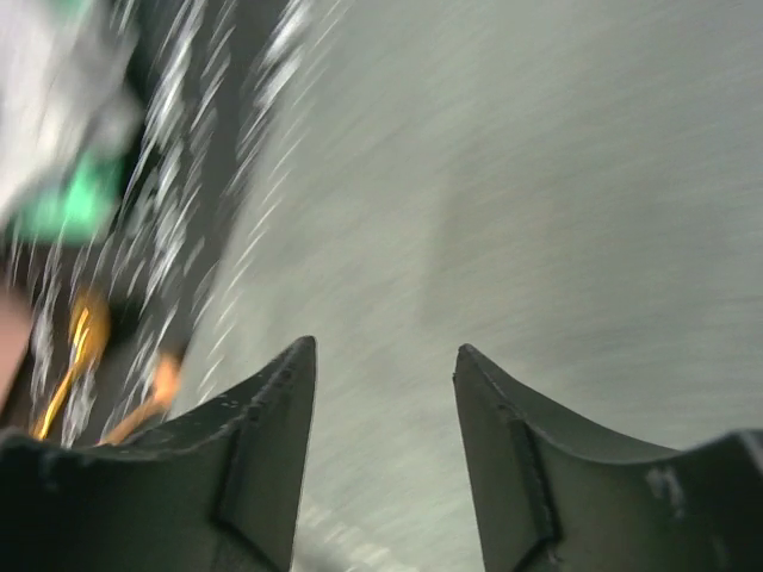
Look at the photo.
I need the distance from the fingertips to the light grey cloth located at (522,179).
About 0.167 m.
I need the distance from the fingertips to the gold spoon located at (88,327).
About 0.318 m.
